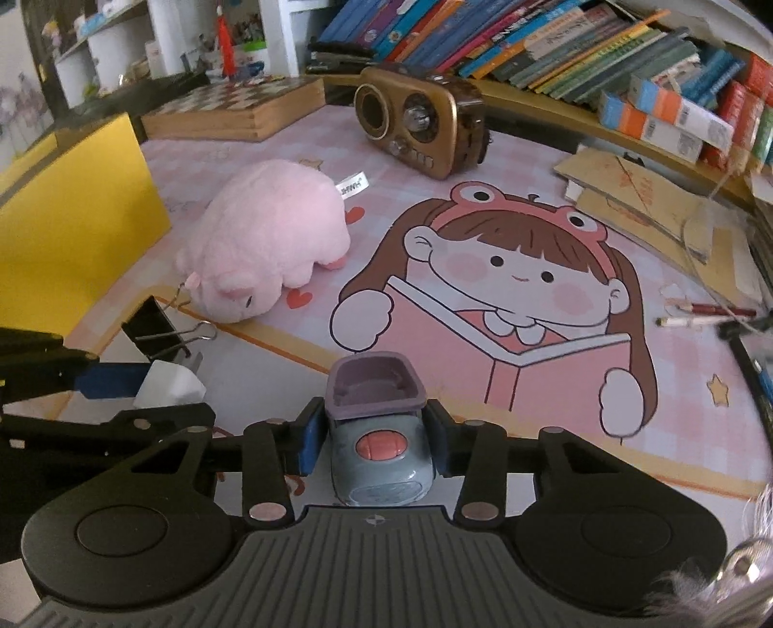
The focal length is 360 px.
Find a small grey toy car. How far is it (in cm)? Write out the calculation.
Pixel: (363, 426)
Opposite edges: (330, 434), (423, 425)
Size in pixels = √((423 − 330)² + (434 − 425)²) = 93 px
Real size ≈ 3.0 cm
Depth = focal length × real size / size in pixels = 360 × 3.0 / 93 = 11.6 cm
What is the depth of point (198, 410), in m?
0.147
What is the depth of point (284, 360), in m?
0.194
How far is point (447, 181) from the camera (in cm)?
29.9
